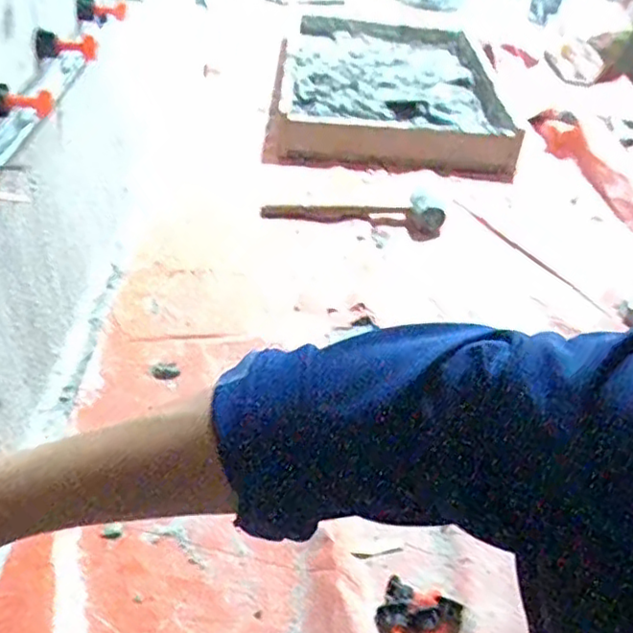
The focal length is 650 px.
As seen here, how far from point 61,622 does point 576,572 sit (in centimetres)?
49.1

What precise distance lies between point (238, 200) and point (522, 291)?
56.0 cm

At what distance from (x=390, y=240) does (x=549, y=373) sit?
910 mm

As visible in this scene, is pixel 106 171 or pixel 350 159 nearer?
pixel 106 171

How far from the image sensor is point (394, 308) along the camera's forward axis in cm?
118.0

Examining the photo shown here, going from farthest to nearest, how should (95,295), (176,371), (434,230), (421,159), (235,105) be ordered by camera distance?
(235,105)
(421,159)
(434,230)
(95,295)
(176,371)

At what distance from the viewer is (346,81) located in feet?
5.16

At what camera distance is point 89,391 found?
2.812 feet

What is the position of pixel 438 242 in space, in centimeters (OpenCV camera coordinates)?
(22.9, -13.9, 122.5)

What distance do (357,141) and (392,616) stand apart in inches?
39.52

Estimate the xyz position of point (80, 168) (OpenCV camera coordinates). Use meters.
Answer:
(-0.353, -0.221, 0.975)

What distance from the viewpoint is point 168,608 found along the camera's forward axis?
0.65 meters

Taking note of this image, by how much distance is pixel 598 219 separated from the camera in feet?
4.24

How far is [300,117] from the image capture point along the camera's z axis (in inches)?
55.46

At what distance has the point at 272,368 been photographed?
30.9cm

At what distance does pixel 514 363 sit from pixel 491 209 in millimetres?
1133

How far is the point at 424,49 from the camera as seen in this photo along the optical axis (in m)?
1.94

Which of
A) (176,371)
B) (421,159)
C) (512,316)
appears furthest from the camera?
(421,159)

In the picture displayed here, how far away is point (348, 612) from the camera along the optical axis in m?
0.63

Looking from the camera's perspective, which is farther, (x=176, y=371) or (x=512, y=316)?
(x=512, y=316)

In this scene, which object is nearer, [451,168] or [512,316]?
[512,316]

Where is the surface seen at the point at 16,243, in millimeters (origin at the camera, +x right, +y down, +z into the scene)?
(-331, -81, 721)

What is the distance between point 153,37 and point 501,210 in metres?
1.19
